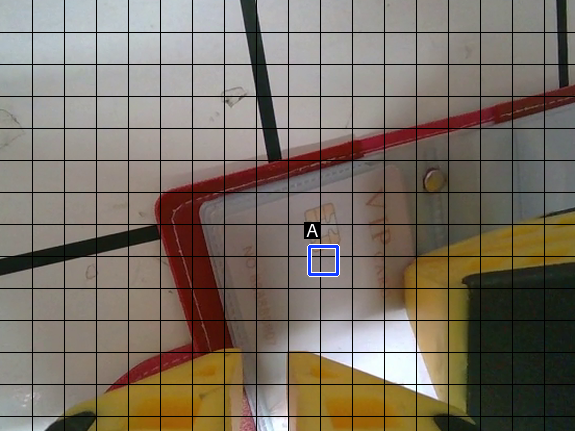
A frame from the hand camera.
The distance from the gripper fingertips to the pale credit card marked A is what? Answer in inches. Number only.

1.2

